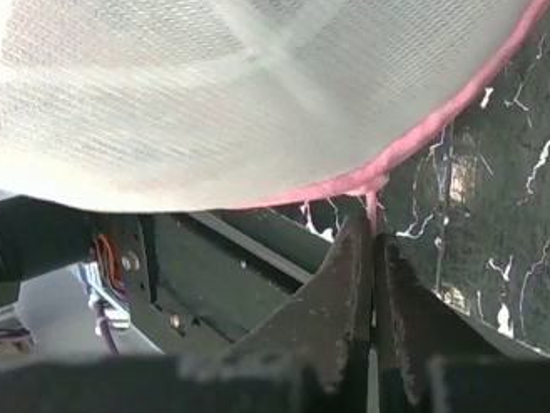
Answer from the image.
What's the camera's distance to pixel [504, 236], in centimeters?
23 centimeters

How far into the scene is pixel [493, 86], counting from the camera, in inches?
8 inches

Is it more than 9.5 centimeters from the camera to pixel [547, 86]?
Yes

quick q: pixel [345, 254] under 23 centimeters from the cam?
Yes

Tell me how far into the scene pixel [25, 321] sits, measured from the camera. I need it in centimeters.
84 centimeters

